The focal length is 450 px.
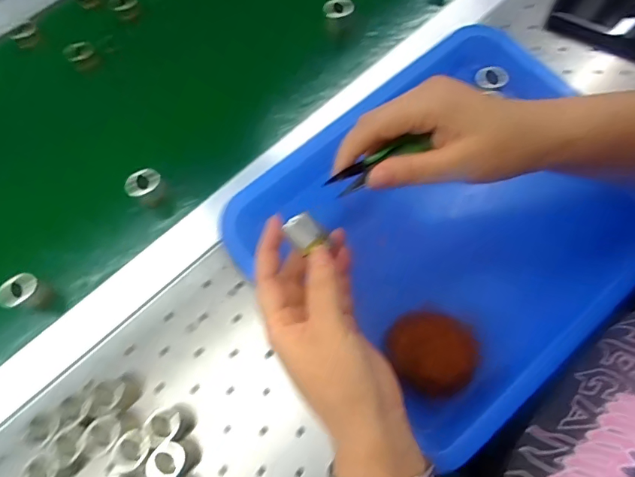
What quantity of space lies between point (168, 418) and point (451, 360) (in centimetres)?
21.0

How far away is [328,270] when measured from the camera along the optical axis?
10.67 inches

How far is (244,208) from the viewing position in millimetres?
363

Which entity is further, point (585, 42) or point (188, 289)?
point (585, 42)

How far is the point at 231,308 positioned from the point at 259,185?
4.09 inches

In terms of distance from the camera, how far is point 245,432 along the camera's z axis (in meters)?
0.338

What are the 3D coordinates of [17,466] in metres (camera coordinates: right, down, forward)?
(-0.222, 0.169, 0.332)

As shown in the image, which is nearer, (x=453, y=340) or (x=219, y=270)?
(x=453, y=340)

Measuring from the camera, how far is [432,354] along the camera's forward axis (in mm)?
341

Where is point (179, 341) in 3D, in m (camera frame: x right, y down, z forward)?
(-0.110, 0.082, 0.358)

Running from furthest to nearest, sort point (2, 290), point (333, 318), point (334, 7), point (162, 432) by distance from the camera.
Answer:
1. point (334, 7)
2. point (2, 290)
3. point (162, 432)
4. point (333, 318)

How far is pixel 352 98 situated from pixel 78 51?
10.87 inches

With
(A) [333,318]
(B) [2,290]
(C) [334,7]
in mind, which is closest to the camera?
(A) [333,318]

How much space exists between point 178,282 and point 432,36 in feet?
1.187

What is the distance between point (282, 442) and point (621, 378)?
228 millimetres

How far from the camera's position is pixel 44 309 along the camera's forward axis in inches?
15.11

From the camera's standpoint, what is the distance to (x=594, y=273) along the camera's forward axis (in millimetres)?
363

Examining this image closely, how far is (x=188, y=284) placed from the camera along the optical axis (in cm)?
37.5

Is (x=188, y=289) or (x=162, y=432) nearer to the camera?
(x=162, y=432)

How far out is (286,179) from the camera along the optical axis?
1.213 feet

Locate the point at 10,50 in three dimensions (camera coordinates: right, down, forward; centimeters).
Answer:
(-31.3, -19.2, 45.7)

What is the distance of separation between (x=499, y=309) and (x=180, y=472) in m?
0.267

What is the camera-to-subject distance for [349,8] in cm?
44.2
